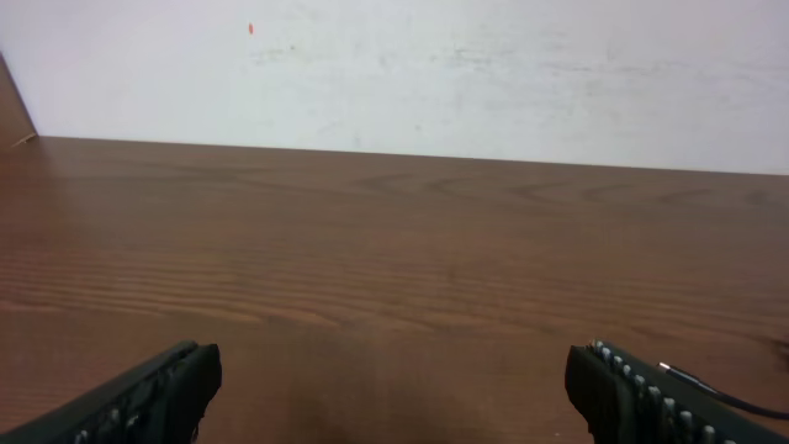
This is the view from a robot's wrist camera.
gripper tip distance to the wooden board located at (396, 281): 26.8 cm
